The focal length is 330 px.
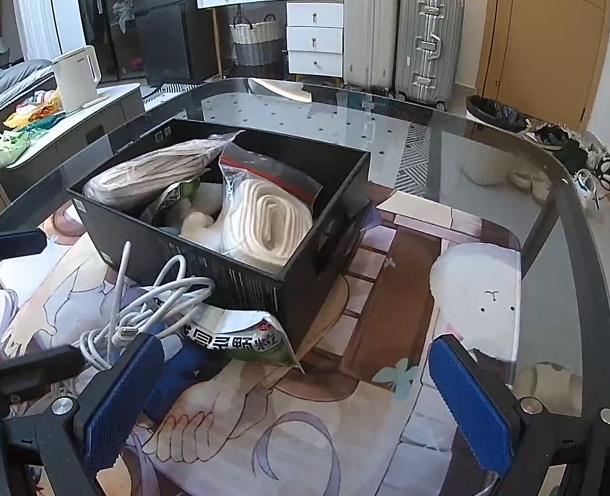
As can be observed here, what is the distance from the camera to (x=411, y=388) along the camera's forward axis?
0.161m

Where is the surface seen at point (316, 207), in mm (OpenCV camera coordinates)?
(9, -30, 239)

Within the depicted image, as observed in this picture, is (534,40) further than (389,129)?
Yes

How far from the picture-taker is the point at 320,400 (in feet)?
0.519

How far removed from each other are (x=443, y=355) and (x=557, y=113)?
8.277ft

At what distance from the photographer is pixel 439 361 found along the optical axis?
0.330 feet

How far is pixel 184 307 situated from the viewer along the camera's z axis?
0.426ft

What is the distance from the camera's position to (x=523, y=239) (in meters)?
0.252

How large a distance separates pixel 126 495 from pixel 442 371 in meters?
0.163

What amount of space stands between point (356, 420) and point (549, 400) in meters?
0.129

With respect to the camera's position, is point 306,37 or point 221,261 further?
point 306,37

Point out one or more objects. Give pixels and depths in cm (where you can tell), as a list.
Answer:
- open black box (308, 273): 14.9 cm
- green-and-white packet (239, 331): 12.9 cm
- coiled white cable (145, 310)
- white kettle (76, 75): 78.4 cm
- clear bag (266, 215)
- glass tabletop (545, 178)

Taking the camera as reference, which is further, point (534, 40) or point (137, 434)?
point (534, 40)

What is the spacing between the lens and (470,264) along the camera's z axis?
226 millimetres

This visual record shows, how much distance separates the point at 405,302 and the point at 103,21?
3.117 meters

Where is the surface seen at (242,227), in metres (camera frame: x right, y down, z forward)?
(-0.031, -0.010, 0.159)

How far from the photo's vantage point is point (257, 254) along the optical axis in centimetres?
15.0

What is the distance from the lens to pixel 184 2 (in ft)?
5.131
